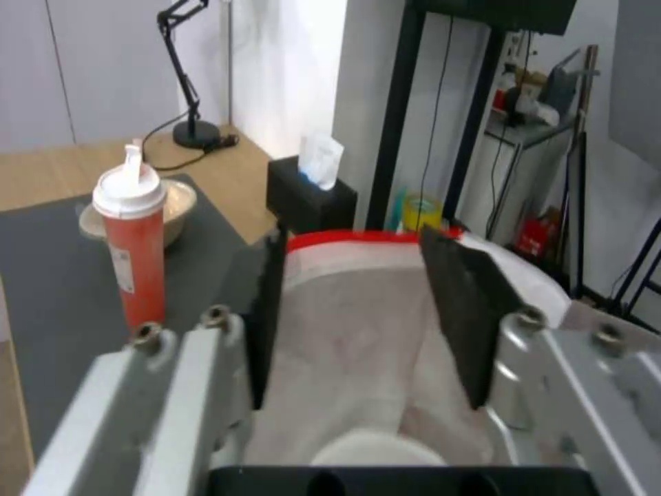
In the real scene, the spot at pixel <113, 80> and the spot at pixel <272, 84> are separated by 0.72 m, point to point.
Of the spot at pixel <496, 207> and the spot at pixel <344, 101>, nearest the camera position is the spot at pixel <344, 101>.
The segment joining the spot at pixel <329, 48> and the spot at pixel <344, 101> has a length of 0.10 m.
Relative to the camera, the spot at pixel <272, 84> sits at a depth of 1.04 m.
The range from the camera to the spot at pixel <465, 112> is 1.28 m.
The spot at pixel <481, 183> lies at roughly 1.62 m from the camera.
